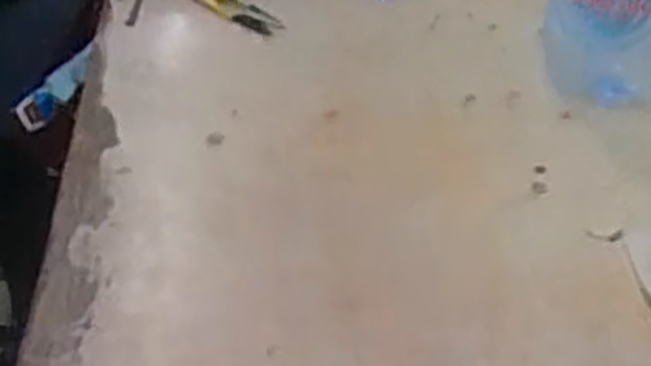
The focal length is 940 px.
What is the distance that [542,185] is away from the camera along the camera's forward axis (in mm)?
538

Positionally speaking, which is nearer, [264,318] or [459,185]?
[264,318]

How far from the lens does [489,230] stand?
1.668ft

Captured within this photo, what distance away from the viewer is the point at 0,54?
99.8 centimetres

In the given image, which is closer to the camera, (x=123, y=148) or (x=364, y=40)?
(x=123, y=148)

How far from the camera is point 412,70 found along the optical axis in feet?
2.010

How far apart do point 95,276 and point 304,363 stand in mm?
124

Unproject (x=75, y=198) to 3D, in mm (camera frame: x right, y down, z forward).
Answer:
(-141, 9, 526)

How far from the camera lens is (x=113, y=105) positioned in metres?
0.607

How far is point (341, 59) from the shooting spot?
0.620 meters

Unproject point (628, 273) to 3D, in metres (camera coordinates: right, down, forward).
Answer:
(0.144, 0.043, 0.464)

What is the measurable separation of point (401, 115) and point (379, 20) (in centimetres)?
9.9

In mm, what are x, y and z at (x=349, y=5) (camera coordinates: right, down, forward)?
(17, -127, 674)

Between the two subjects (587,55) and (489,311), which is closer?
(489,311)

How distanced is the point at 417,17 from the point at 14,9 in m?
0.533

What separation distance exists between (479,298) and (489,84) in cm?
18.6

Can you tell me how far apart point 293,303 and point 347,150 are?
13.3 centimetres

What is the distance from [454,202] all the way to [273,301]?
121 millimetres

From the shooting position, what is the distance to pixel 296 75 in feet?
2.032

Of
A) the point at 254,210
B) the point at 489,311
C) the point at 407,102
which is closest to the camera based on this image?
the point at 489,311

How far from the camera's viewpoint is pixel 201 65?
0.640 meters

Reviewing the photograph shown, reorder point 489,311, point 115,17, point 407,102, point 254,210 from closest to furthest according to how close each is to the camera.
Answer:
point 489,311 → point 254,210 → point 407,102 → point 115,17

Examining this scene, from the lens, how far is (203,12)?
0.711 m
